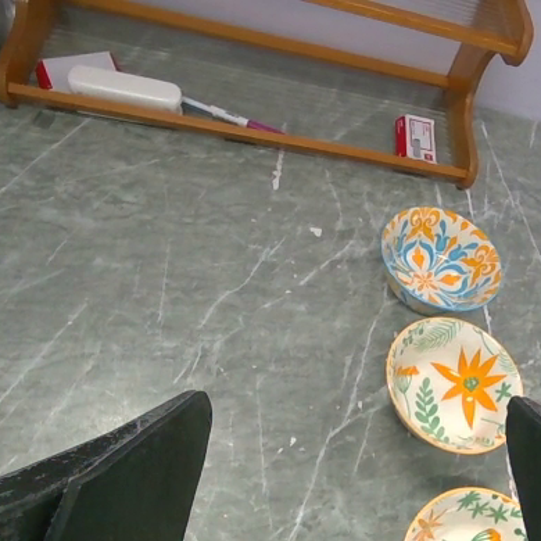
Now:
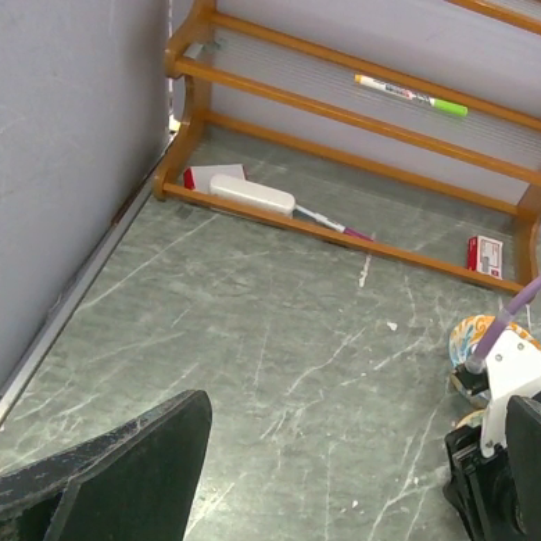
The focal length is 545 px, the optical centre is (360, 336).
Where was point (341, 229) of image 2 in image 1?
[244, 122]
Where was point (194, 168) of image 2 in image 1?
[48, 61]
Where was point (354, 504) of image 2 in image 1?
[292, 441]
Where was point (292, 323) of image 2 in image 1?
[196, 243]
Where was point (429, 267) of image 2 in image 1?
[352, 157]
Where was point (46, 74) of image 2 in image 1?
out of view
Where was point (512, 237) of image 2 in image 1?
[445, 114]
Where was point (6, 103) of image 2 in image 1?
out of view
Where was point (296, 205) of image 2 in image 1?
[184, 98]
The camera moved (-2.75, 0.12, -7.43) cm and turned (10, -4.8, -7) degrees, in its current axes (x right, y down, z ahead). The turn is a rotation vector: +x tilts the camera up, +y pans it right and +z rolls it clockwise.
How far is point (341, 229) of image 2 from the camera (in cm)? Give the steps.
In image 1: (244, 122)
Lens distortion: small
With the camera's turn undone = (244, 122) rotated by (-10, 4.8, 7) degrees = (315, 219)
Shift in x = 315 - 341 = -26 px
Pixels from centre = 315 - 360 = -45 px
Depth = (focal length * move right - pixels from centre * move ahead) / shift = (545 * (-2.75) - (-45) * (-7.43)) / (-26) = (-1498.75 - 334.35) / (-26) = -1833.1 / (-26) = 70.5 cm
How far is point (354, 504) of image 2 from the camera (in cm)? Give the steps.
In image 1: (292, 441)
Lens distortion: small
With the camera's turn undone = (292, 441) rotated by (-10, 4.8, 7) degrees = (317, 536)
Shift in x = 317 - 354 = -37 px
Pixels from centre = 317 - 360 = -43 px
Depth = (focal length * move right - pixels from centre * move ahead) / shift = (545 * (-2.75) - (-43) * (-7.43)) / (-37) = (-1498.75 - 319.49) / (-37) = -1818.24 / (-37) = 49.1 cm
